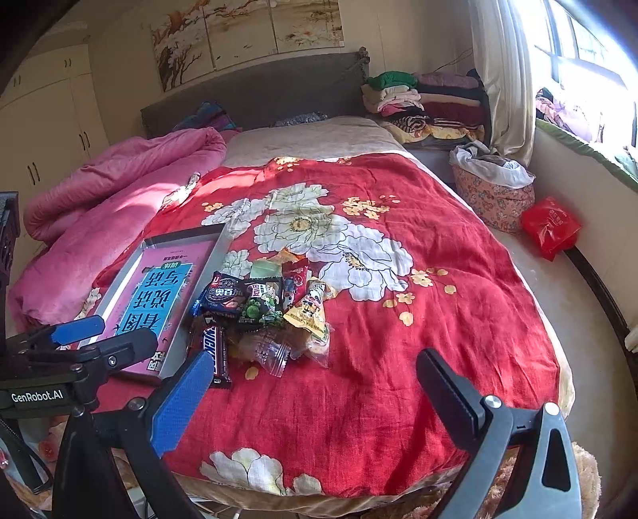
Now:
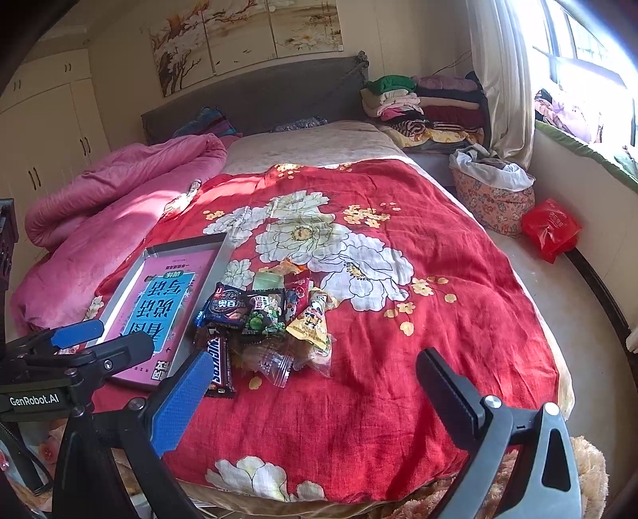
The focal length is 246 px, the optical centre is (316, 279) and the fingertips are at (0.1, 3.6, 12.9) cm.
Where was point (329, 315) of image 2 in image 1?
[328, 305]
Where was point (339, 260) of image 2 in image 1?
[338, 251]
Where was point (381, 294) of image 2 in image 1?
[380, 285]
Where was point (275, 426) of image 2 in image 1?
[272, 417]
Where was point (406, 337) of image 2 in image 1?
[405, 327]
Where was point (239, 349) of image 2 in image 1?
[236, 338]
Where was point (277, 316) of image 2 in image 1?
[274, 305]
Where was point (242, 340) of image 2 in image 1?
[238, 329]
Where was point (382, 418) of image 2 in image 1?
[381, 410]
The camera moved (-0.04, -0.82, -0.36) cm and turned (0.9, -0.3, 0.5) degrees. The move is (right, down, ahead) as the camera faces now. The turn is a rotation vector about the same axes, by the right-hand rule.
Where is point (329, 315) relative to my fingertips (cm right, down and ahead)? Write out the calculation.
Same point in image 1: (328, 305)
Lens distortion: small
Corrected for the turn = (328, 305) rotated by (-0.9, 0.3, -0.5) degrees = (330, 309)
Parallax in y = 309 - 315 = -6 px, too small to triangulate
Estimated depth ≈ 30.0 cm
Right of the camera ≈ 1.7 cm
Down from the camera ≈ 4.5 cm
Offset = (right, down, depth) - fingertips = (1.7, 4.5, 30.0) - (0.1, 3.6, 12.9) = (1.6, 0.9, 17.1) cm
Is that point where the fingertips would close? no
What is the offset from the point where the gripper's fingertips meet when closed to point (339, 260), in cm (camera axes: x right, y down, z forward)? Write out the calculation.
Same point in image 1: (338, 251)
Lens distortion: small
Corrected for the turn = (338, 251) rotated by (-0.9, 0.3, -0.5) degrees = (339, 255)
Parallax in y = 255 - 260 = -5 px, too small to triangulate
Estimated depth ≈ 35.0 cm
Right of the camera = (x - centre x) * depth / focal length = (339 - 316) * 35.0 / 246 = 3.3 cm
Down from the camera = (y - centre y) * depth / focal length = (260 - 279) * 35.0 / 246 = -2.7 cm
Offset = (right, down, depth) - fingertips = (3.3, -2.7, 35.0) - (0.1, 3.6, 12.9) = (3.2, -6.3, 22.1) cm
Is that point where the fingertips would close? no
